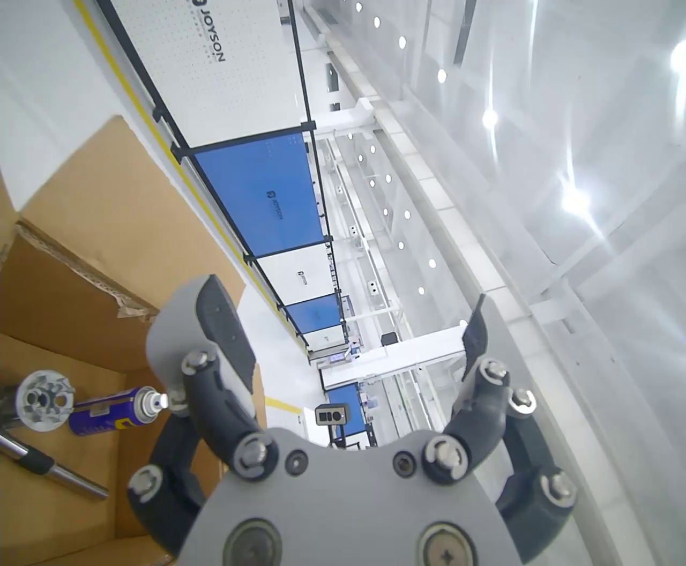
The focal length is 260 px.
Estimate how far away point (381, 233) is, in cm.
798.6
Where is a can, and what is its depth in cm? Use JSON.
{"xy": [106, 414], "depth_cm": 27.4}
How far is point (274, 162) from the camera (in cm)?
225.3
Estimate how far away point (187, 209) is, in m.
0.29
